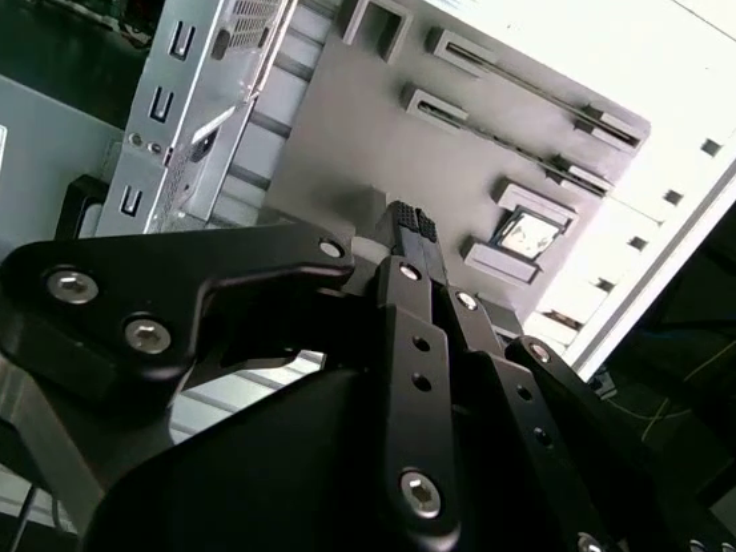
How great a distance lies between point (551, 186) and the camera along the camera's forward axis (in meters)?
0.360

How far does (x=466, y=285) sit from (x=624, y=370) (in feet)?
3.965

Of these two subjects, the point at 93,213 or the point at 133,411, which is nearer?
the point at 133,411

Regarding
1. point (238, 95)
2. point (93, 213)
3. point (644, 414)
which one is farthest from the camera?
point (644, 414)

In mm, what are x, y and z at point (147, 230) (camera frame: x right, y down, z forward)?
(-82, -17, 197)

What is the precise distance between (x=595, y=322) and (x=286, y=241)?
1.217ft

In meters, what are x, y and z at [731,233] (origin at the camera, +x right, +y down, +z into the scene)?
(0.856, -0.100, 1.218)

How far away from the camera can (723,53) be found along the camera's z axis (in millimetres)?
331

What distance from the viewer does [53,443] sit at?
0.069 m

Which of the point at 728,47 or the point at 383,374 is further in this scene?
the point at 728,47

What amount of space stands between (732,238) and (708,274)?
0.326 ft

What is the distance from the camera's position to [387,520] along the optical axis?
60 mm

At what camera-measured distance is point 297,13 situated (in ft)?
1.048

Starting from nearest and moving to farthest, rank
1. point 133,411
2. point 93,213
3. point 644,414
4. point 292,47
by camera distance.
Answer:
1. point 133,411
2. point 93,213
3. point 292,47
4. point 644,414

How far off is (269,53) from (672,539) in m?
0.307

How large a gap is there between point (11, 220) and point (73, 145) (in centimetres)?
4.3

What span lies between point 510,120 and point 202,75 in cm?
22.3

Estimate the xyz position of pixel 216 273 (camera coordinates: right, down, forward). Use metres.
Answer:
(-0.026, 0.000, 0.091)

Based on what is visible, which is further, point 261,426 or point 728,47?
point 728,47

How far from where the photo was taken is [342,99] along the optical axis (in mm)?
335

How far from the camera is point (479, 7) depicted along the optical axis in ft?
1.045

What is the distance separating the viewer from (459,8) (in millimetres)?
319

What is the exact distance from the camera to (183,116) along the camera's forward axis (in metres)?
0.177
